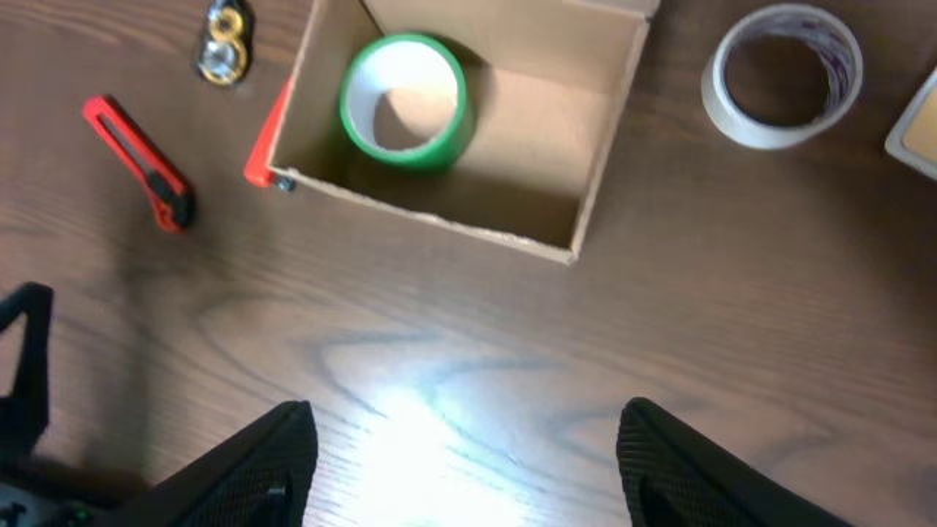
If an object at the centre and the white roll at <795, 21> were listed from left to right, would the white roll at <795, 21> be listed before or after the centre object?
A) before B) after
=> B)
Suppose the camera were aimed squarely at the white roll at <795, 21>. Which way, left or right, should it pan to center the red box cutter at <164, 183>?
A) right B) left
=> B)
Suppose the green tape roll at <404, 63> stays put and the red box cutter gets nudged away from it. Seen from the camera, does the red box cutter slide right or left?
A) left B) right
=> A)
